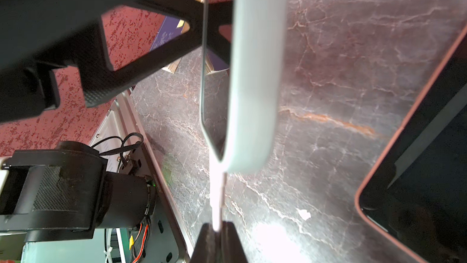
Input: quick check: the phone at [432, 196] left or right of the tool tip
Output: right
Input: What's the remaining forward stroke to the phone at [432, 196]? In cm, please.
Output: 2.5
